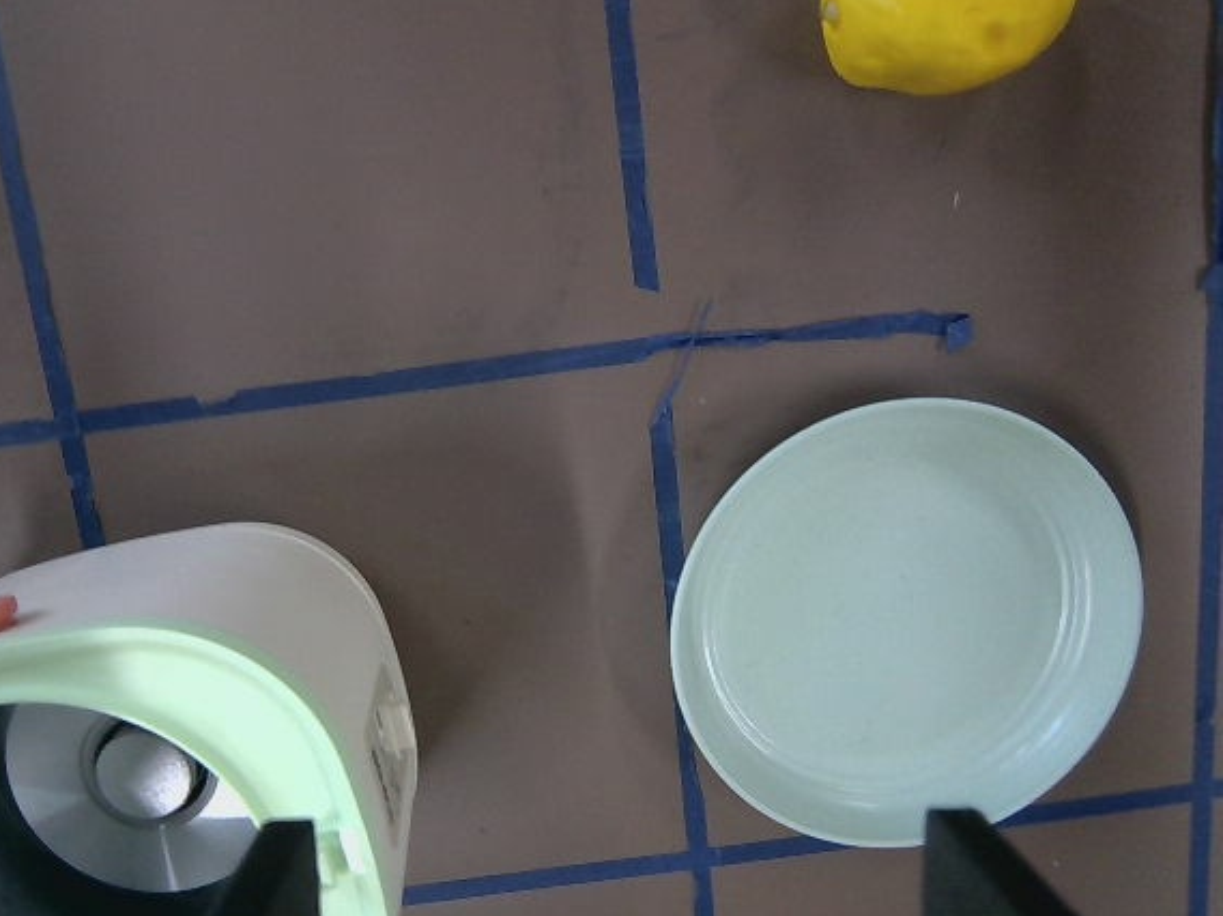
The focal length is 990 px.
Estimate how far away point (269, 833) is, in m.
0.138
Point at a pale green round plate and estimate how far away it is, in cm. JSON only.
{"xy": [910, 598], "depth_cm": 43.1}
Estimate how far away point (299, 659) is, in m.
0.294
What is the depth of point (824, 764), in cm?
44.4
